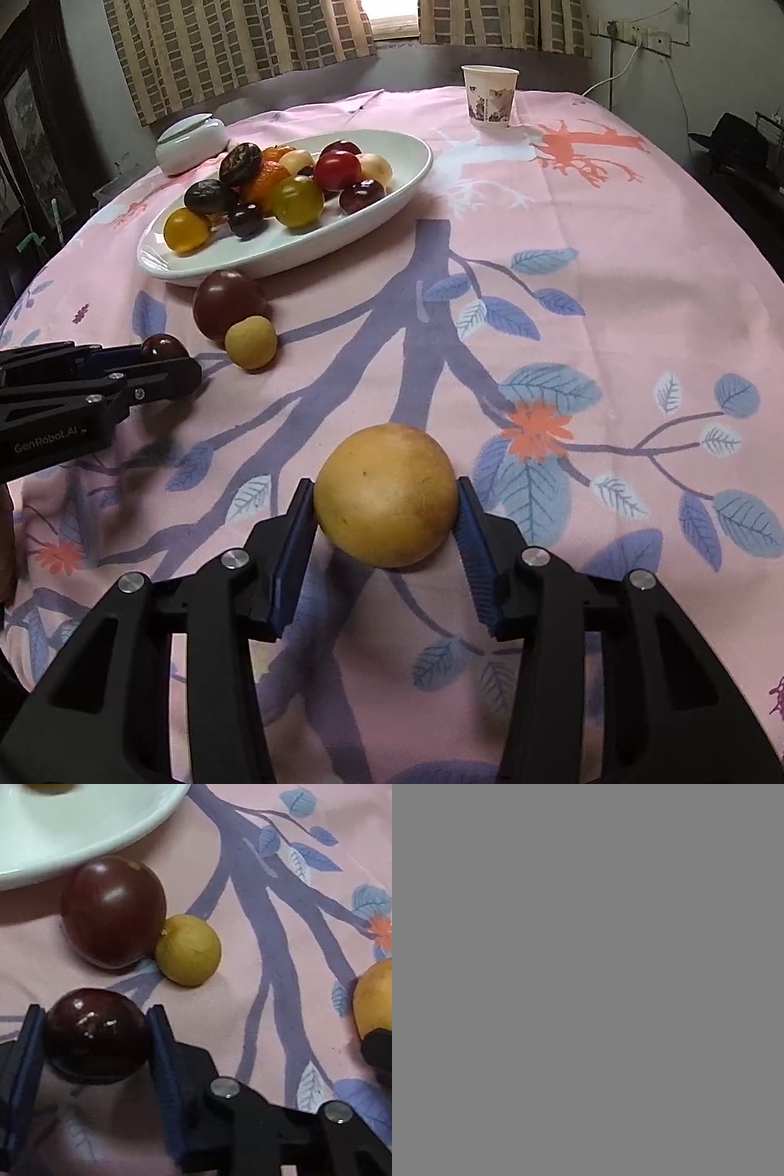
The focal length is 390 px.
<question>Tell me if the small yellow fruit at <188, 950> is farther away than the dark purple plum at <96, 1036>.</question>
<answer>yep</answer>
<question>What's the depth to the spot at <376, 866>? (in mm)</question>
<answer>244 mm</answer>
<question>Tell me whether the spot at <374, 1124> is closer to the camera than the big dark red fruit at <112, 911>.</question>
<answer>nope</answer>
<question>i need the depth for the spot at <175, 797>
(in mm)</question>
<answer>155 mm</answer>
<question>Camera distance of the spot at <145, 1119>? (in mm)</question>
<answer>122 mm</answer>
